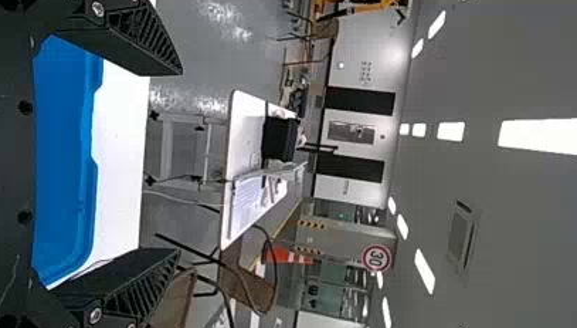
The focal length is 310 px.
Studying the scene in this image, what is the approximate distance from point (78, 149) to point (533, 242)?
3134mm

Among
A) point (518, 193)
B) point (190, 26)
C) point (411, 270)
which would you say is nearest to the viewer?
point (190, 26)

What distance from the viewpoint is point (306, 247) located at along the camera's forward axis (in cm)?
704.1

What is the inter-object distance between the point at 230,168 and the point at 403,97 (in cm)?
810.8

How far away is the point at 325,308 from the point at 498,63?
7.647 meters

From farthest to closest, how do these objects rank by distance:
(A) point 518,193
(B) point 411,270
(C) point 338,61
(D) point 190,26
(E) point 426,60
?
(C) point 338,61 → (E) point 426,60 → (B) point 411,270 → (A) point 518,193 → (D) point 190,26

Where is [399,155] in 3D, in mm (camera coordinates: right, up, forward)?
(3034, 233, 8363)

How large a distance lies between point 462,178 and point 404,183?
3.310 metres

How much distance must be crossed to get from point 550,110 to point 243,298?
2.833m

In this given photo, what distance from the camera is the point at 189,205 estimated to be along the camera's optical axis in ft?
7.789

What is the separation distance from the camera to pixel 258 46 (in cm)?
340.8

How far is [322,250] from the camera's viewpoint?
276.34 inches

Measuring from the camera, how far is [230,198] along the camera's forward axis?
1141mm

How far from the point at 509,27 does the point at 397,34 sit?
5.246 m

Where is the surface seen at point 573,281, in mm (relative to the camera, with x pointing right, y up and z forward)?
(1898, -786, 2002)

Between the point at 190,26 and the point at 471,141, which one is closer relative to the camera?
the point at 190,26

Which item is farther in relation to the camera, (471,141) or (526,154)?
(471,141)

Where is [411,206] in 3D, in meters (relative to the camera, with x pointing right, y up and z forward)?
(2.596, -0.898, 6.411)

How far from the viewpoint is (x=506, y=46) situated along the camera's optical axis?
3341 mm

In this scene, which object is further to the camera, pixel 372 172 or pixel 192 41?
pixel 372 172

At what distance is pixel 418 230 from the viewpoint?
5636 millimetres

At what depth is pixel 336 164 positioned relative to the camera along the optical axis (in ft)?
28.164

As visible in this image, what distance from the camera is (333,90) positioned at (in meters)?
8.440
